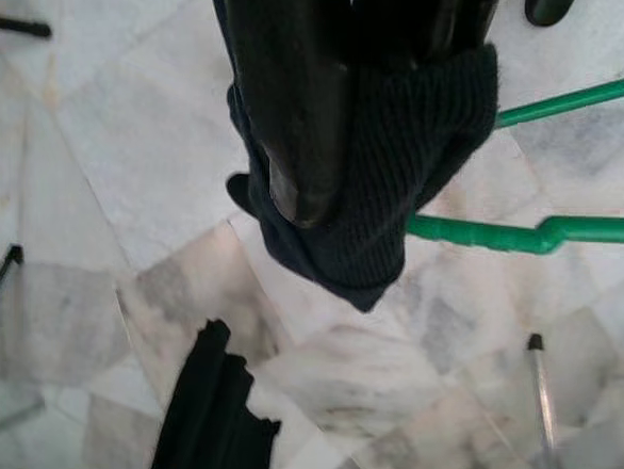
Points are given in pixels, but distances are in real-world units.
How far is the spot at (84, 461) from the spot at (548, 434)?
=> approx 1048 millimeters
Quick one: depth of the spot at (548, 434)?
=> Looks like 762 millimeters.
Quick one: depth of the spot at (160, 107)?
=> Estimated at 710 millimeters.
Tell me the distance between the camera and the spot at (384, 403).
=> Roughly 904 millimeters.
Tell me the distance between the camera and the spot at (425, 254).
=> It's roughly 783 millimeters from the lens.
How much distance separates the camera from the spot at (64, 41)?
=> I'd say 681 millimeters.
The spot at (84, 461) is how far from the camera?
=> 1020 millimeters or so.
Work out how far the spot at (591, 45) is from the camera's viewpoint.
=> The depth is 653 millimeters.
